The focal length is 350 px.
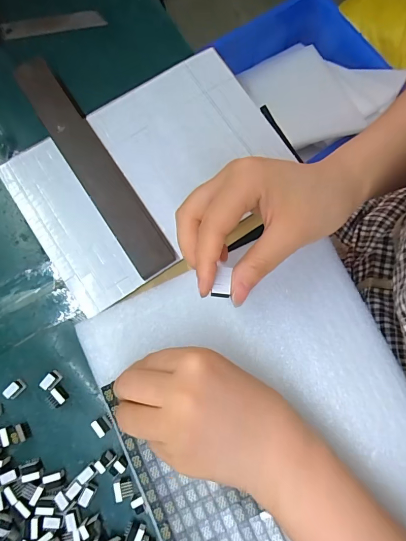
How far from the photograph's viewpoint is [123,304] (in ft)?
0.894

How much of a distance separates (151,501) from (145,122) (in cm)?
29.2

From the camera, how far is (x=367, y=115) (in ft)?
2.784

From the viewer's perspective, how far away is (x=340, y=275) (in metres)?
0.279

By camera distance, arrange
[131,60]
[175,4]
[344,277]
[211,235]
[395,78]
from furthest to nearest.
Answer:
[175,4] → [395,78] → [131,60] → [344,277] → [211,235]

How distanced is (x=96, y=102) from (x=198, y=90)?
0.300 feet

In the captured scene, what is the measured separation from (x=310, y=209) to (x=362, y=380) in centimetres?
14.2

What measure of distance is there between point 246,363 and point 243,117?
0.211m

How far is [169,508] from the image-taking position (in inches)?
9.56

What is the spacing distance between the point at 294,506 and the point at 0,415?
8.37 inches

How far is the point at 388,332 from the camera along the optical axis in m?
0.314

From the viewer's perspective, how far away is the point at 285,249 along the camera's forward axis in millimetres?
216

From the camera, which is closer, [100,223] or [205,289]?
[205,289]

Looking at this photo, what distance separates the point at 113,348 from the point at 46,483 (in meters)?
0.104

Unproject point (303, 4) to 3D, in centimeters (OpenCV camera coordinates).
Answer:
(26.2, -69.3, 91.9)

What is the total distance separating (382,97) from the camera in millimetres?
866

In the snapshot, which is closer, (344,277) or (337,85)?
(344,277)

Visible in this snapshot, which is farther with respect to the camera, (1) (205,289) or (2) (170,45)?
(2) (170,45)

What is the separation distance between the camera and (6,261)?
288 mm

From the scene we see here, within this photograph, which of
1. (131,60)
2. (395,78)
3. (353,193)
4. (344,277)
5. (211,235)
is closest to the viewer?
(211,235)

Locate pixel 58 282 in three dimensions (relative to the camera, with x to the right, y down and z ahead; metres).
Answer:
(-0.116, 0.010, 0.284)

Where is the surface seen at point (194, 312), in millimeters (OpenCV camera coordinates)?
(-6, 33, 272)

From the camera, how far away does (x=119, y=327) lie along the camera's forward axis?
270mm
